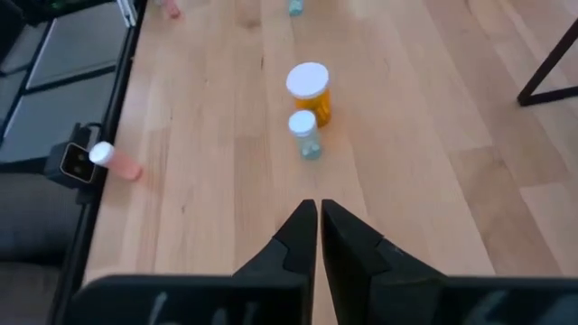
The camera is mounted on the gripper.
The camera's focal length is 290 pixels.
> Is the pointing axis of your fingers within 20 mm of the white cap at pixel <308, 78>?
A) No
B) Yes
A)
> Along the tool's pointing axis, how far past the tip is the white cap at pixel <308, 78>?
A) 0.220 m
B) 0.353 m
A)
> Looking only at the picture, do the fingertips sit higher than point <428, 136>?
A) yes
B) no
B)
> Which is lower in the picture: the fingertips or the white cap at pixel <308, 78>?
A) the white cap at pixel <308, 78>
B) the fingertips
B)
